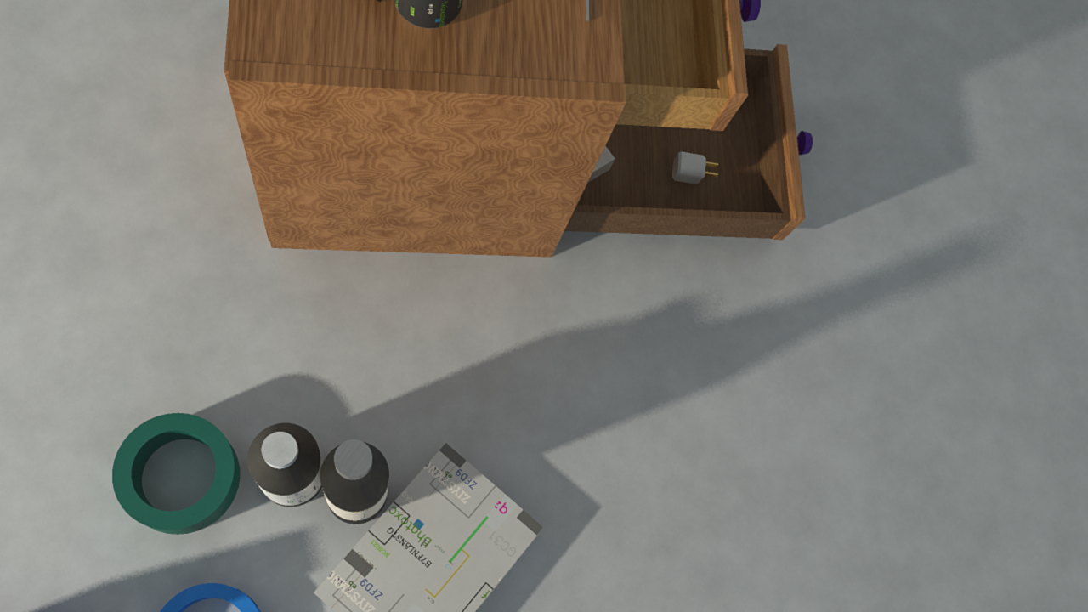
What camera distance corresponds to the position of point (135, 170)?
3.628 feet

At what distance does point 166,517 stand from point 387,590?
0.217 meters

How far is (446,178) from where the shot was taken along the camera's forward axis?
94.3 centimetres

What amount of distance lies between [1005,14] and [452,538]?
0.982 meters

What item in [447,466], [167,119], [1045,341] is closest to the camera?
[447,466]

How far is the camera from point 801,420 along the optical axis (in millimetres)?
1141

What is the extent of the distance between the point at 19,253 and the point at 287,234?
10.77 inches

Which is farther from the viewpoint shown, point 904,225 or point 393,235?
point 904,225

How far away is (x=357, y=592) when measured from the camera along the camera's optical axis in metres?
0.990

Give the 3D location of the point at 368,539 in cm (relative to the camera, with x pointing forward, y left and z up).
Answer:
(100.6, 17.1, -22.7)

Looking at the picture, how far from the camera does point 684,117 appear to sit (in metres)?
0.896

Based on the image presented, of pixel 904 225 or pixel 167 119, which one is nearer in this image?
pixel 167 119

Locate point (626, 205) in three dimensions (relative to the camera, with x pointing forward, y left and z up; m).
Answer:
(1.165, -0.093, 0.113)

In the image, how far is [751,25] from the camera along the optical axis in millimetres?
1286

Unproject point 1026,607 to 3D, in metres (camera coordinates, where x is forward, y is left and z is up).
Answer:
(1.118, -0.521, -0.326)

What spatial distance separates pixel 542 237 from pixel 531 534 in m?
0.306

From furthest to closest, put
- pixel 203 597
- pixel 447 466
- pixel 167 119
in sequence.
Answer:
pixel 167 119
pixel 447 466
pixel 203 597

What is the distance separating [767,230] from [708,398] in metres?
0.200

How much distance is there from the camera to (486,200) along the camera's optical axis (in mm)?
994

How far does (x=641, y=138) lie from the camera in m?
1.193

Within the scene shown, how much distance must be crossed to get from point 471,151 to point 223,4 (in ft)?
1.536

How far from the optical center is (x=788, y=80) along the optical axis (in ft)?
3.842

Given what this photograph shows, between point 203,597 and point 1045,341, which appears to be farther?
point 1045,341
